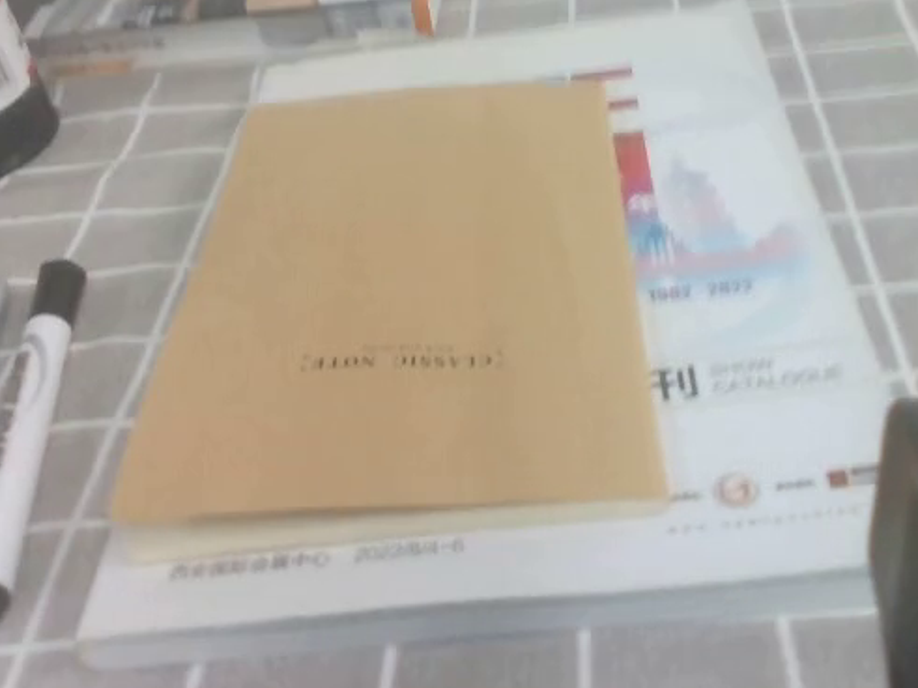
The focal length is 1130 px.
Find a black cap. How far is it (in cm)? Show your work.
Location: (62, 277)
Edge pixels: (36, 285), (81, 295)
Size in pixels = sqrt((81 - 36)**2 + (295 - 285)**2) = 46 px
True size ~ 1.5 cm
Depth = focal length * true size / size in pixels = 1130 * 1.5 / 46 = 36.8 cm
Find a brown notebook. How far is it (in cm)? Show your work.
Location: (406, 331)
Edge pixels: (178, 313), (632, 292)
Size in pixels = sqrt((632 - 178)**2 + (313 - 292)**2) = 454 px
True size ~ 14.2 cm
Depth = focal length * true size / size in pixels = 1130 * 14.2 / 454 = 35.3 cm
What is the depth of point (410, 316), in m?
0.348
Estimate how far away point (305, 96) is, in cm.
47.0
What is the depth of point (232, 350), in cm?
33.9
